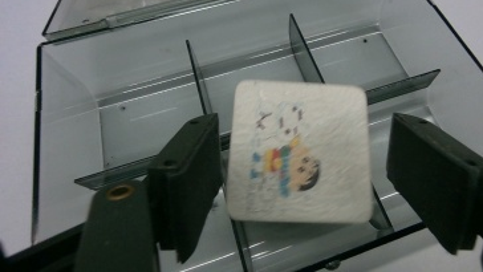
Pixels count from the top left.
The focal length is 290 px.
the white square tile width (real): 45mm
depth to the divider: 145mm
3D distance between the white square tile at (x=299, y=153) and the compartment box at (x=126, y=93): 123mm
